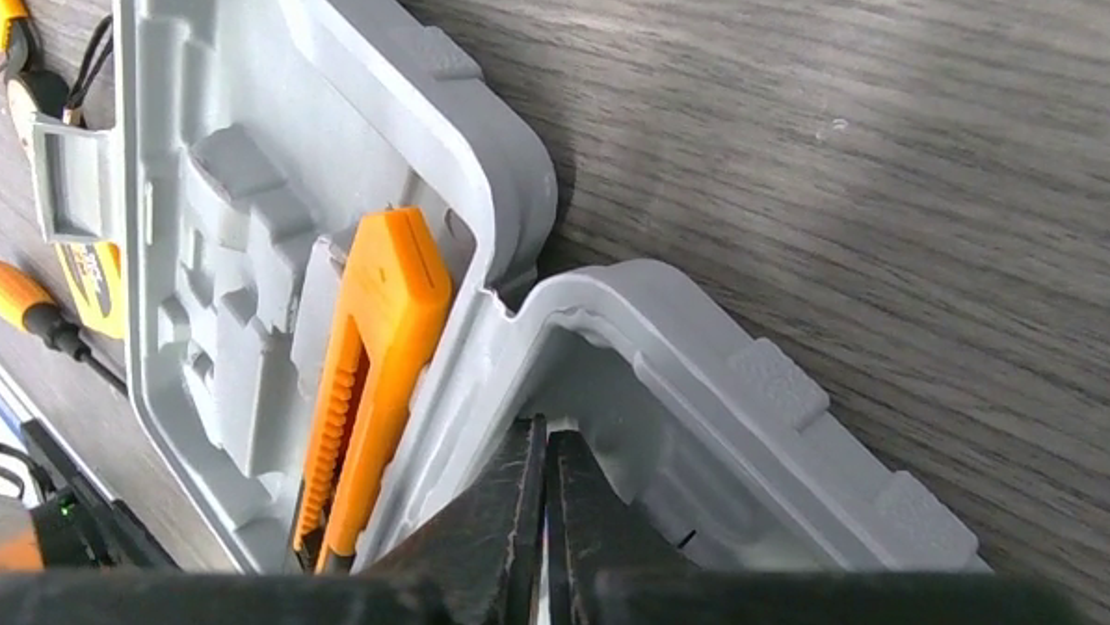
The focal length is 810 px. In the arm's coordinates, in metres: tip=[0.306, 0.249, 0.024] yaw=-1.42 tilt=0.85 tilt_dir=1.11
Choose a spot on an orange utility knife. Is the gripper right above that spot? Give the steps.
Orange utility knife: at (395, 294)
Going straight down, the gripper lands at: (588, 415)
Offset right in the image ≈ -0.024 m
Offset up in the image ≈ 0.026 m
Image right, in the arm's axes = (cos(yaw), sin(yaw)) = (cos(-1.42), sin(-1.42)) = (0.150, -0.989)
Image up, in the arm's axes = (-sin(yaw), cos(yaw)) = (0.989, 0.150)
Move = offset right × image right + offset up × image up = -0.024 × (0.150, -0.989) + 0.026 × (0.989, 0.150) = (0.022, 0.028) m
New position = tip + move = (0.306, 0.249) + (0.022, 0.028) = (0.328, 0.277) m
Distance to move = √(0.022² + 0.028²) = 0.036 m
Lined up (within 0.02 m)? 0.036 ≥ 0.02, so no
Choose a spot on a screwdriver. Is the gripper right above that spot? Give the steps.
Screwdriver: at (12, 291)
Going straight down, the gripper lands at: (588, 415)
Offset right in the image ≈ -0.363 m
Offset up in the image ≈ -0.064 m (measured in the arm's xy plane; from this camera angle, the point appears above the landing spot)
Image right, in the arm's axes = (cos(yaw), sin(yaw)) = (cos(-1.42), sin(-1.42)) = (0.150, -0.989)
Image up, in the arm's axes = (-sin(yaw), cos(yaw)) = (0.989, 0.150)
Move = offset right × image right + offset up × image up = -0.363 × (0.150, -0.989) + (-0.064) × (0.989, 0.150) = (-0.118, 0.349) m
New position = tip + move = (0.306, 0.249) + (-0.118, 0.349) = (0.188, 0.598) m
Distance to move = √((-0.118)² + 0.349²) = 0.368 m
Lined up (within 0.02 m)? 0.368 ≥ 0.02, so no
